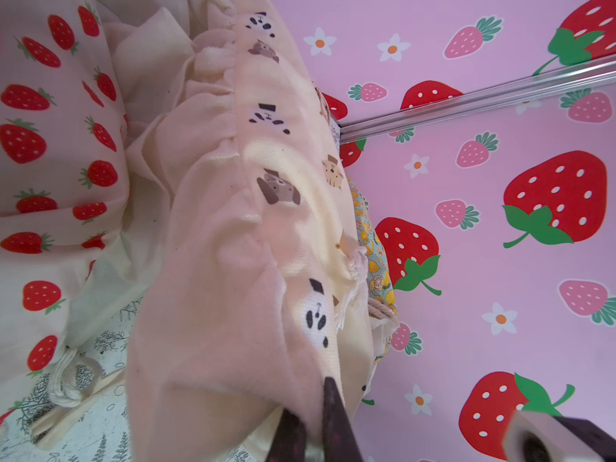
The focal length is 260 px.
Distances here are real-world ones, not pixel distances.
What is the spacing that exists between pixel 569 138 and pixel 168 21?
2.333 ft

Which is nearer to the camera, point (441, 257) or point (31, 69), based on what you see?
point (31, 69)

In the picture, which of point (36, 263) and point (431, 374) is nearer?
point (36, 263)

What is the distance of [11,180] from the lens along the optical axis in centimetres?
13.6

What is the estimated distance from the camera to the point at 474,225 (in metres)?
0.58

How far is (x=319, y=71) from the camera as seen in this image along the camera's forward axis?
581 millimetres

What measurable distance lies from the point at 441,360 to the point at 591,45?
0.64 meters

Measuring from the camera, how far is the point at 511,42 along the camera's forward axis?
467 millimetres

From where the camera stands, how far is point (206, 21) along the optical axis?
228 mm

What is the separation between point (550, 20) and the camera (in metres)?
0.42

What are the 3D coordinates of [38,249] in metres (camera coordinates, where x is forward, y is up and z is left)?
(0.148, -0.010, 0.149)

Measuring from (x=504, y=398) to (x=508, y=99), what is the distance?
601 mm

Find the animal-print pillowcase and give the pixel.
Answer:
(235, 240)

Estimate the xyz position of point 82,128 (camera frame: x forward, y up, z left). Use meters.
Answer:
(0.160, 0.057, 0.134)

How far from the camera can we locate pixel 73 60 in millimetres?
171

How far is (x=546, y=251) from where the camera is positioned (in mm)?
502

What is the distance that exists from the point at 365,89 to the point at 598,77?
0.45 metres

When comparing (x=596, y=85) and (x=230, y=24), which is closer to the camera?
(x=230, y=24)
